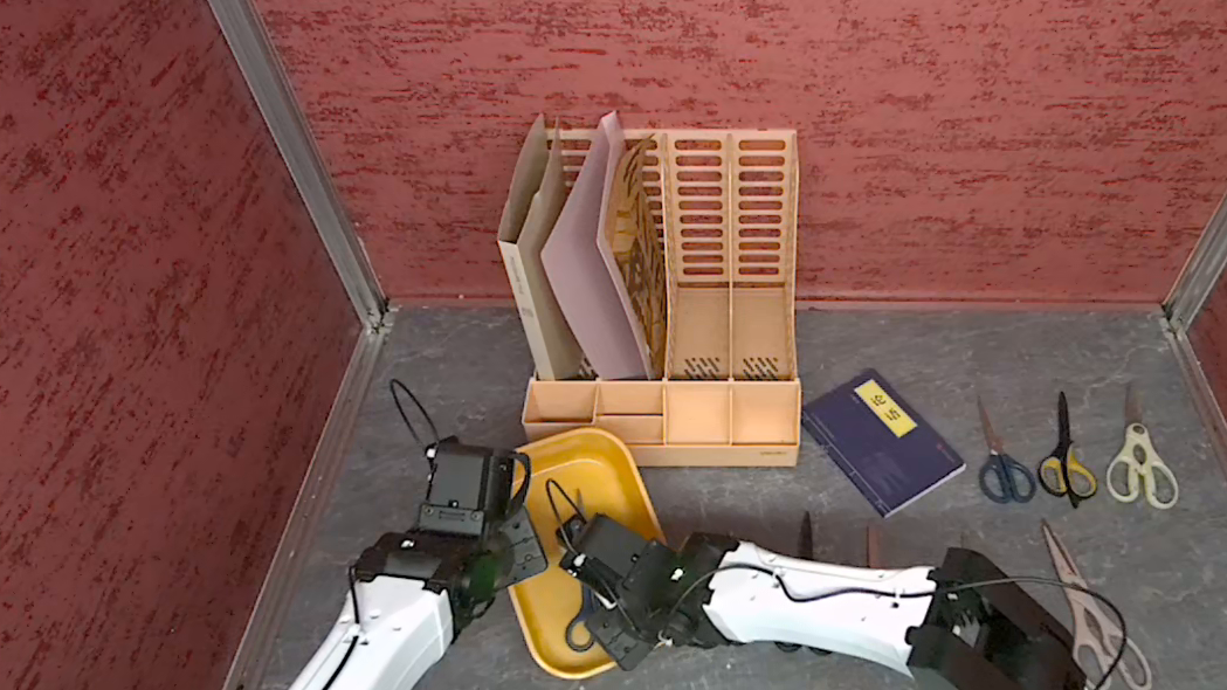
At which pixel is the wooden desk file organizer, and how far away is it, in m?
(724, 390), 1.022 m
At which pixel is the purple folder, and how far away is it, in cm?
(574, 257), 95.7 cm
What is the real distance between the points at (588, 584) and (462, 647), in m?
0.28
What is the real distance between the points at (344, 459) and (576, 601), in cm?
39.9
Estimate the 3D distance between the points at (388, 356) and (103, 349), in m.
0.45
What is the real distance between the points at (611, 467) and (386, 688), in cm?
46.6
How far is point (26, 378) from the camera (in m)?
0.67
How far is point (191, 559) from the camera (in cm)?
86.8
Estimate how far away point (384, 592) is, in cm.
56.6
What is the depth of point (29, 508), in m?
0.67
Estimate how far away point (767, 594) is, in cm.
61.8
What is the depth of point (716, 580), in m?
0.65
